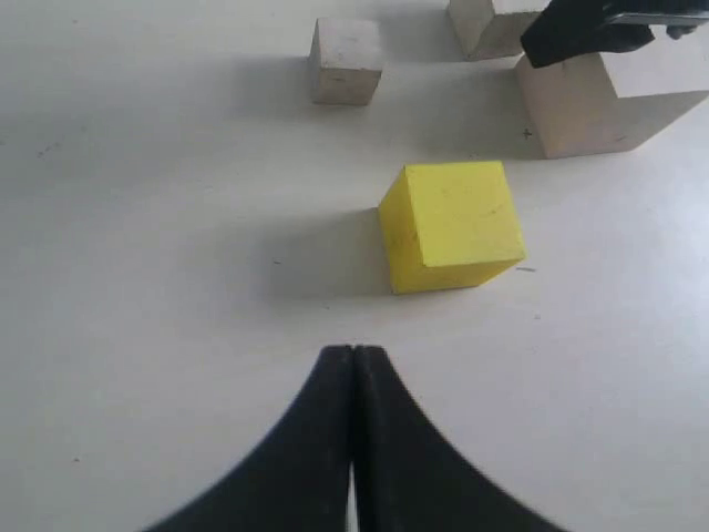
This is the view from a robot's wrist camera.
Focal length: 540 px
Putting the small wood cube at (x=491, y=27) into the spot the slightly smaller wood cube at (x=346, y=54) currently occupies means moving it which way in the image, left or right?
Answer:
left
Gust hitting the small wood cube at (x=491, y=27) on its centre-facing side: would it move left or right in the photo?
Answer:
right
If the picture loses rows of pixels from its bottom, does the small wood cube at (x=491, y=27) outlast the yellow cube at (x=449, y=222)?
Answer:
yes
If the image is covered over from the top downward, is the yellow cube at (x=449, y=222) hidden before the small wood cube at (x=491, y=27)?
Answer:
no
